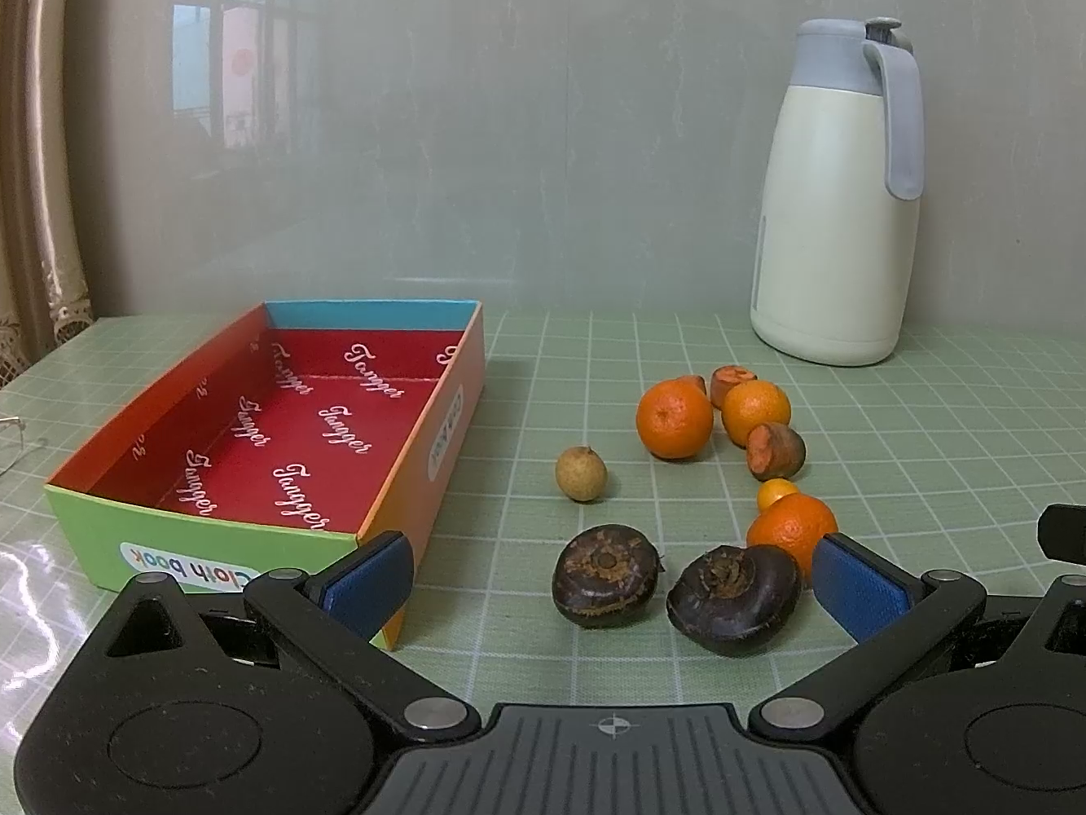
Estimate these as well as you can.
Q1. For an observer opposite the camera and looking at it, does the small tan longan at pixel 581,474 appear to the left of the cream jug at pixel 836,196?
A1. No.

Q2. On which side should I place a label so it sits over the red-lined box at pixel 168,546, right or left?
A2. Left.

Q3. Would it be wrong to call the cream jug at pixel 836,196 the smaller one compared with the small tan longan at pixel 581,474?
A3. Yes.

